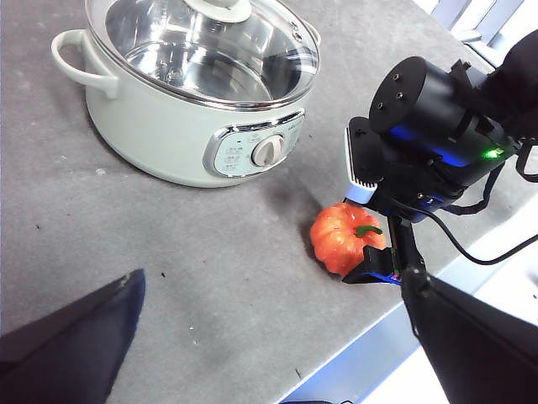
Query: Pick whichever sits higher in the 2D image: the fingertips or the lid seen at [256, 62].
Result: The lid seen at [256, 62]
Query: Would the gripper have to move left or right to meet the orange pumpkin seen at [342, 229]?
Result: Right
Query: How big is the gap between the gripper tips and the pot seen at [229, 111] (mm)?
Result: 238 mm
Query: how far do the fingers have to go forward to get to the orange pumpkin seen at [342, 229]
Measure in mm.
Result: 261 mm
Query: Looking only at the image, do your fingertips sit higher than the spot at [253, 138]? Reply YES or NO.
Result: NO
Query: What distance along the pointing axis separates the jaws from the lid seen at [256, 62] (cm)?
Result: 41.0 cm
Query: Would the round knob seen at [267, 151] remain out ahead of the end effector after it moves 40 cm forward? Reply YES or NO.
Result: NO
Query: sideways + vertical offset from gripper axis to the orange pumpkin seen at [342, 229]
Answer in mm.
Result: Right by 73 mm, then down by 100 mm
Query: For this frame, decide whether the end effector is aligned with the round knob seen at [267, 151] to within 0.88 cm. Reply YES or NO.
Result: NO
